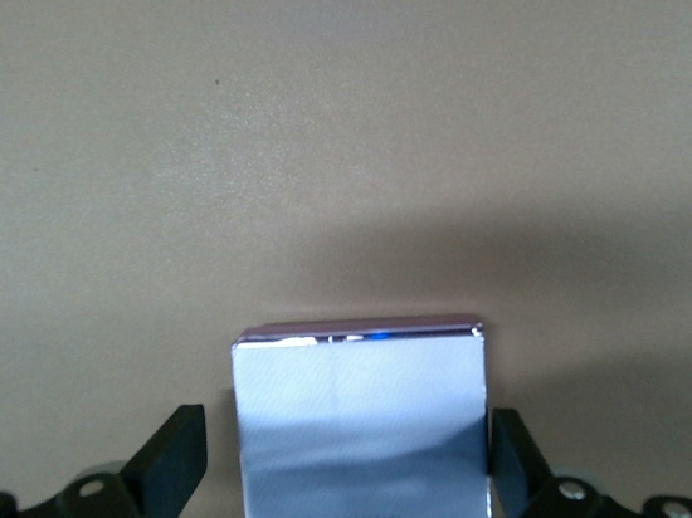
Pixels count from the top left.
What's the distance between the gripper's fingertips and the phone @ (357,424)? Use meters. -> 0.019 metres.
